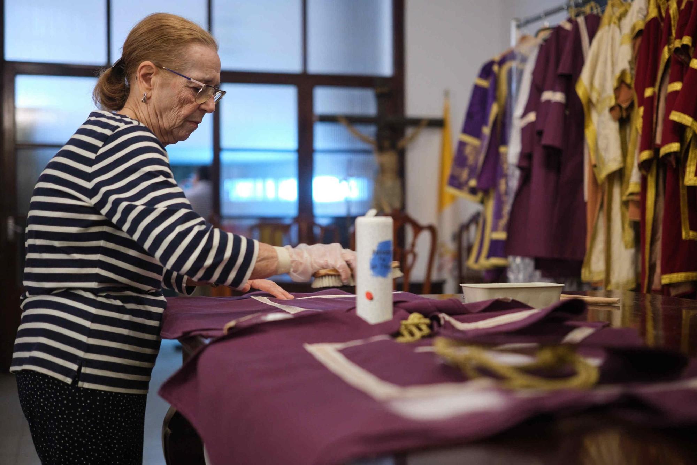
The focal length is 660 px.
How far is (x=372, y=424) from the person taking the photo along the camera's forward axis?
1.62ft

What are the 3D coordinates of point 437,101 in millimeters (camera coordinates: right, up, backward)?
(696, 1017, -5172)

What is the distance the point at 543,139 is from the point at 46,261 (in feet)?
7.45

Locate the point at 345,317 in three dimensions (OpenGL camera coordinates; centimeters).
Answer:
(0, -12, -92)

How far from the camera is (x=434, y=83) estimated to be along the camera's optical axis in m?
5.16

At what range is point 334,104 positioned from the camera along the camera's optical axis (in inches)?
198

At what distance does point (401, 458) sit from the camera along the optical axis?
476mm

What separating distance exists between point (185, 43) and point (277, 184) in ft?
11.7

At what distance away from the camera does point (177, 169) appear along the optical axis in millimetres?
9664

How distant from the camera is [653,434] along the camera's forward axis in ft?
1.74

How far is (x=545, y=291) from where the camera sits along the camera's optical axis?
1.18 metres

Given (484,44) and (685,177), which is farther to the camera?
(484,44)

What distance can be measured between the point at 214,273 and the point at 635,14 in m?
2.27

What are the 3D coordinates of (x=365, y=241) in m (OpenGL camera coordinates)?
(0.02, -0.01, -0.95)

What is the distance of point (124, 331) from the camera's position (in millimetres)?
1240

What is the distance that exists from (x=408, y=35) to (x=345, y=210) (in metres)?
1.45

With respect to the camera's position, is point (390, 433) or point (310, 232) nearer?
point (390, 433)

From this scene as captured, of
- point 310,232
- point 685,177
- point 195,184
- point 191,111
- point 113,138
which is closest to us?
point 113,138

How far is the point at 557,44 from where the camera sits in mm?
3092

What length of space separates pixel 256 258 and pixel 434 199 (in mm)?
4140

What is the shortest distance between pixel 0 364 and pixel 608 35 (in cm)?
415

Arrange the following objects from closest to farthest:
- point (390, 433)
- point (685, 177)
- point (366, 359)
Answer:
point (390, 433) < point (366, 359) < point (685, 177)

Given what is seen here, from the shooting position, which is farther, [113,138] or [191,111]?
[191,111]
